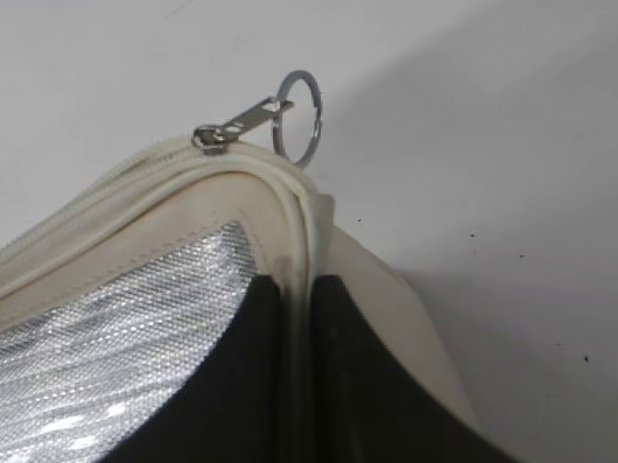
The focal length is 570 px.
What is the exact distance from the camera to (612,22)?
0.782 ft

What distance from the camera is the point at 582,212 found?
0.222m

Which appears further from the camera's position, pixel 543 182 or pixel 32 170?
pixel 32 170

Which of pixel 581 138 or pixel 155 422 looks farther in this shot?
pixel 581 138

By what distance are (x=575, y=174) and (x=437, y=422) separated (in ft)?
0.607

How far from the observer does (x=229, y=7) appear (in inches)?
13.02

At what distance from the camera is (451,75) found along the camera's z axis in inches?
10.29

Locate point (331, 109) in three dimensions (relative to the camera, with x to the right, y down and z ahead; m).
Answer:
(0.011, -0.061, 0.282)

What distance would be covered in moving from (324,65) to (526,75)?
9.8 centimetres

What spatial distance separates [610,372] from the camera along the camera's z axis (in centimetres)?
20.3

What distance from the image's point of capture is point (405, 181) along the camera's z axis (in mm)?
255

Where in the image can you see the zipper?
(70, 212)

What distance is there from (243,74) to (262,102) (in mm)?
30

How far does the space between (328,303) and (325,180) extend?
0.170 meters

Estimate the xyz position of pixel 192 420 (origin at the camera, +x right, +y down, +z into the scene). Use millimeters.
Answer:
(-14, 24, 73)

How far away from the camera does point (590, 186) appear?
22.4cm

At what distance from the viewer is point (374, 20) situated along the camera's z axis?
28.7 cm

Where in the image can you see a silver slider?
(211, 135)

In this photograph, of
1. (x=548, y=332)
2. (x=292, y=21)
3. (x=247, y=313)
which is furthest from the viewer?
(x=292, y=21)
